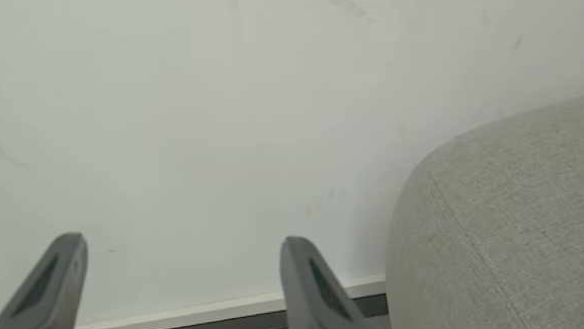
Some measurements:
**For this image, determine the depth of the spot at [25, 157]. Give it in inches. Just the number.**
22.3

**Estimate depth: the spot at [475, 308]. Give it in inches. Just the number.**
12.9

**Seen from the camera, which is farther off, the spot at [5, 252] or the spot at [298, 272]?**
spot at [5, 252]

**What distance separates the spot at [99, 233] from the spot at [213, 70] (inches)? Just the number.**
10.7

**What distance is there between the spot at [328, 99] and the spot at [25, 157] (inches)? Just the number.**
14.6

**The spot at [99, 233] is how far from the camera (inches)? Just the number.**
24.7

